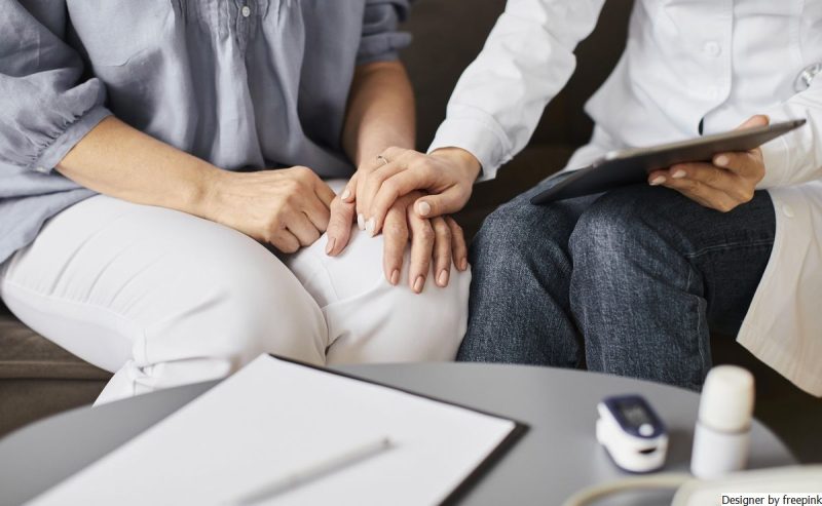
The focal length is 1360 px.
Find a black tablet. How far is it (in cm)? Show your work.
Position in the image: (655, 160)
Edges: (531, 199), (805, 121)
Size in pixels = sqrt((805 - 531)^2 + (199 - 121)^2) = 285 px
True size ≈ 23.6 cm
Depth = focal length * true size / size in pixels = 1360 * 23.6 / 285 = 112.6 cm
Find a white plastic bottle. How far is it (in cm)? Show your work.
Position in the image: (723, 423)
Edges: (713, 477), (734, 365)
Size in pixels = sqrt((734 - 713)^2 + (477 - 365)^2) = 114 px
True size ≈ 7.5 cm
Depth = focal length * true size / size in pixels = 1360 * 7.5 / 114 = 89.5 cm
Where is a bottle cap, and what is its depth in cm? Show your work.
Position in the image: (727, 399)
Edges: (723, 431), (731, 365)
Size in pixels = sqrt((731 - 723)^2 + (431 - 365)^2) = 66 px
True size ≈ 4.4 cm
Depth = focal length * true size / size in pixels = 1360 * 4.4 / 66 = 90.7 cm
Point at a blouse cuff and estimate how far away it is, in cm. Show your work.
Position in the image: (68, 140)
Edges: (30, 169), (105, 107)
Size in pixels = sqrt((105 - 30)^2 + (169 - 107)^2) = 97 px
True size ≈ 9.6 cm
Depth = focal length * true size / size in pixels = 1360 * 9.6 / 97 = 134.6 cm
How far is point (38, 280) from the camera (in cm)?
131.2
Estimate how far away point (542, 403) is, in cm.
99.4
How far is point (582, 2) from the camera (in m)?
1.498
